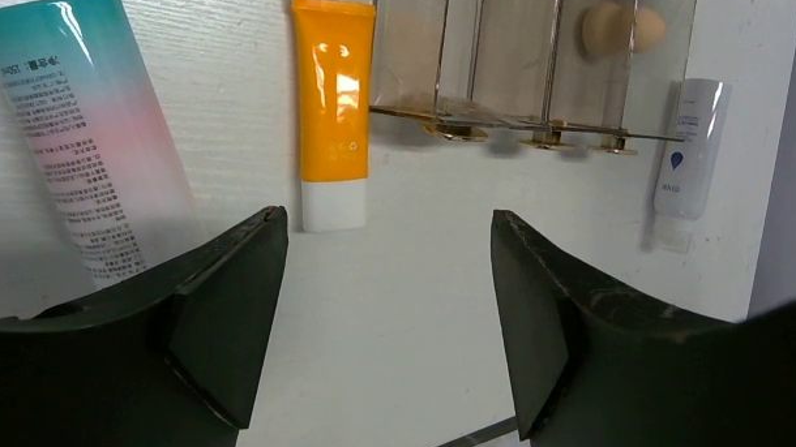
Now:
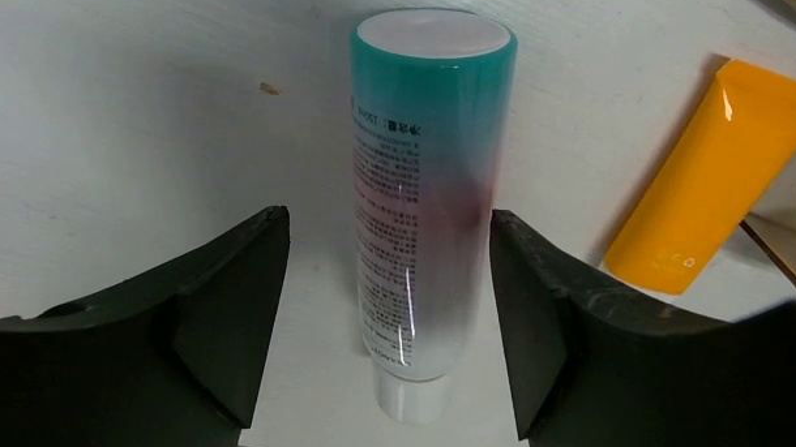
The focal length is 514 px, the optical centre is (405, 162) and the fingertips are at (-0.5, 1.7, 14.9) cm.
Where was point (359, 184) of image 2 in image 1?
[33, 143]
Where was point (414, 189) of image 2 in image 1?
[77, 114]
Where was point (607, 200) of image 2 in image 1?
[278, 128]
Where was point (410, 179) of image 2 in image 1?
[70, 106]
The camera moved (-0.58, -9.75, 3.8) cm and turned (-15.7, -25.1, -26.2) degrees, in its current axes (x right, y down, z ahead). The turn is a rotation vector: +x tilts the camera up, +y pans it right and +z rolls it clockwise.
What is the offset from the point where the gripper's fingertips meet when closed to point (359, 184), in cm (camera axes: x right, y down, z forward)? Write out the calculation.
Match in image 1: (33, 143)
Lens distortion: small
With the camera's turn undone = (33, 143) rotated by (15.7, 25.1, 26.2) degrees = (356, -86)
Parallax in y = -86 - 184 = -270 px
Pixels from centre = -86 - 162 = -248 px
Depth = (focal length * move down - pixels from centre * move ahead) / parallax = (514 * (-9.75) - (-248) * 3.8) / (-270) = (-5011.5 - (-942.4)) / (-270) = -4069.1 / (-270) = 15.1 cm
Right of the camera = (x - centre x) * depth / focal length = (359 - 405) * 15.1 / 514 = -1.4 cm
Down from the camera = (y - centre y) * depth / focal length = (184 - 162) * 15.1 / 514 = 0.6 cm
Offset = (right, down, depth) - fingertips = (-1.4, 0.6, 15.1) - (-0.5, 1.7, 14.9) = (-0.9, -1.1, 0.2) cm
Between the fingers? maybe
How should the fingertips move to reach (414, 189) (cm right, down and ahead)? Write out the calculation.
Match in image 1: (77, 114)
Lens distortion: small
With the camera's turn undone = (77, 114) rotated by (15.7, 25.1, 26.2) degrees = (397, -102)
Parallax in y = -102 - 189 = -291 px
Pixels from centre = -102 - 162 = -264 px
Depth = (focal length * move down - pixels from centre * move ahead) / parallax = (514 * (-9.75) - (-264) * 3.8) / (-291) = (-5011.5 - (-1003.2)) / (-291) = -4008.3 / (-291) = 13.8 cm
Right of the camera = (x - centre x) * depth / focal length = (414 - 405) * 13.8 / 514 = 0.2 cm
Down from the camera = (y - centre y) * depth / focal length = (189 - 162) * 13.8 / 514 = 0.7 cm
Offset = (right, down, depth) - fingertips = (0.2, 0.7, 13.8) - (-0.5, 1.7, 14.9) = (0.7, -1.0, -1.1) cm
Between the fingers? maybe
